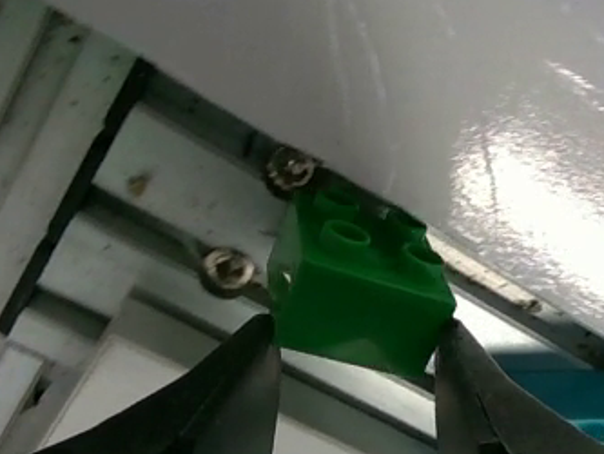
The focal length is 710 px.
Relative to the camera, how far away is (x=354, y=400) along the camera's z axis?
184mm

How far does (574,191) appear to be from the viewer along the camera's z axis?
0.128 meters

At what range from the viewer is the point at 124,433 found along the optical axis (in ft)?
0.290

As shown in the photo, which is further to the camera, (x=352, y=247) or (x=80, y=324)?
(x=80, y=324)

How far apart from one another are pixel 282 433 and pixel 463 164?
0.079 meters

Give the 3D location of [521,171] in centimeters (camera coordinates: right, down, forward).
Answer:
(4.0, -1.0, 12.7)

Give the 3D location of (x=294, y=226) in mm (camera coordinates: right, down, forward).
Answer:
(-1, 0, 141)

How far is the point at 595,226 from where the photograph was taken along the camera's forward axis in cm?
13.1

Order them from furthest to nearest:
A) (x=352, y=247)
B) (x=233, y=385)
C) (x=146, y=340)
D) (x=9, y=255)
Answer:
1. (x=9, y=255)
2. (x=146, y=340)
3. (x=352, y=247)
4. (x=233, y=385)

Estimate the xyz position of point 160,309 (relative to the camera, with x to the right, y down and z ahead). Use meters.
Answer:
(-0.033, 0.020, 0.174)

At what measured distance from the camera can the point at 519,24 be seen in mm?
116

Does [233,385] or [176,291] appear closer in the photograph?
[233,385]

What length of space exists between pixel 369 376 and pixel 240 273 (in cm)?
4.3

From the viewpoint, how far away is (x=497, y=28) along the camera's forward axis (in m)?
0.117

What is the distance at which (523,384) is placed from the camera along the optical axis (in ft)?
0.574

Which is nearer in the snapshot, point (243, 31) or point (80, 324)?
point (243, 31)

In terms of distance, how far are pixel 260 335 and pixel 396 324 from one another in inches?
1.00

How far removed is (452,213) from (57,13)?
0.112 meters

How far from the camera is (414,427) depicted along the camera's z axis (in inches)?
7.40

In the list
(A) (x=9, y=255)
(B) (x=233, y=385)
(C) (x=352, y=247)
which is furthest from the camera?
(A) (x=9, y=255)

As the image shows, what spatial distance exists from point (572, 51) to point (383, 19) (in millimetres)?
33

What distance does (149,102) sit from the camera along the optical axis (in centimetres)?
15.4

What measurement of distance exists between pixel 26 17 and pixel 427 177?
107mm
